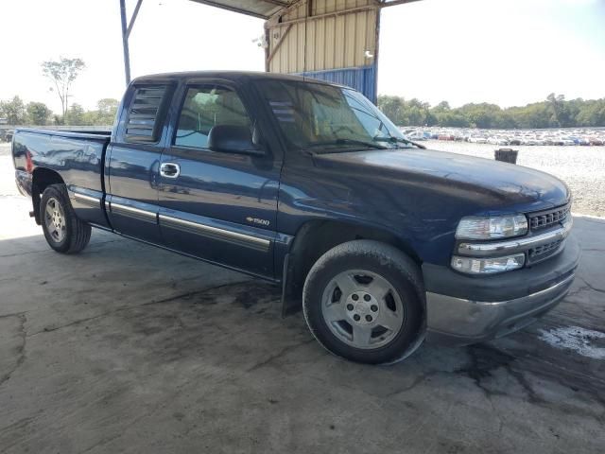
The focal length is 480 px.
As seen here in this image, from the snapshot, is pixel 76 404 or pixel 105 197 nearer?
pixel 76 404

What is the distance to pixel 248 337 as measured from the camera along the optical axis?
3383 mm

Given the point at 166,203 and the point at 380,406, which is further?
the point at 166,203

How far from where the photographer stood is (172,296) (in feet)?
13.6

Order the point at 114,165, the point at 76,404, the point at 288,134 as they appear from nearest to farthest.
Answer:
the point at 76,404, the point at 288,134, the point at 114,165

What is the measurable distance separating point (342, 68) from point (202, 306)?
9279 mm

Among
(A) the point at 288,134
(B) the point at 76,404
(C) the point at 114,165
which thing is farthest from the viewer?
(C) the point at 114,165

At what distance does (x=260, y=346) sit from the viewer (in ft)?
10.6

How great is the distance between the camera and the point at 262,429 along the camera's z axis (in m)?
2.36

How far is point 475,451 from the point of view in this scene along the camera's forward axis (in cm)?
224

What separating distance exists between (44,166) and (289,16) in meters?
9.38

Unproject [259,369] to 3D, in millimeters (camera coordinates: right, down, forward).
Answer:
(-264, 872, 2938)

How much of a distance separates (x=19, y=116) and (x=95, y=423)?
57369 millimetres

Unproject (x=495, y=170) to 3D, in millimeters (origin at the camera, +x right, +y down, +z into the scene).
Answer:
(1250, -364, 3100)

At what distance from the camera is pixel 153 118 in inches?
158

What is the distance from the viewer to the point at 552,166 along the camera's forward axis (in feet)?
57.4

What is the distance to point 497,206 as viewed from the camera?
254cm

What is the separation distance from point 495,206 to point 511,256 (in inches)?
11.7

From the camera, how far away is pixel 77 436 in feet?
7.46

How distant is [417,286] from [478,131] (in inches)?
3030

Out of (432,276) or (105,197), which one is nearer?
(432,276)

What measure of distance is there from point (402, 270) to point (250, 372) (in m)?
1.10

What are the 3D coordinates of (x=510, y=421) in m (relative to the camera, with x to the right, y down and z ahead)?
(1.07, 1.00, 2.47)
